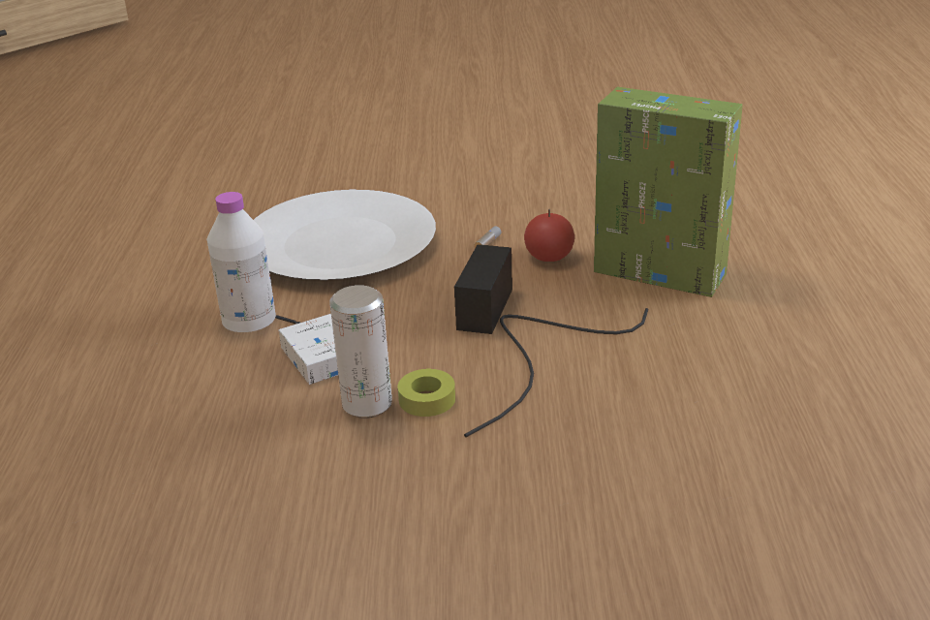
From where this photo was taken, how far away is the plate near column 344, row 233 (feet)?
4.9 feet
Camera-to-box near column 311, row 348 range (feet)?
4.0 feet
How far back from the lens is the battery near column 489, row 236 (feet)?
4.8 feet
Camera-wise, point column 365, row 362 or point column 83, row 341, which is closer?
point column 365, row 362
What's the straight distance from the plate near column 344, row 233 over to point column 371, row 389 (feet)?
1.4 feet
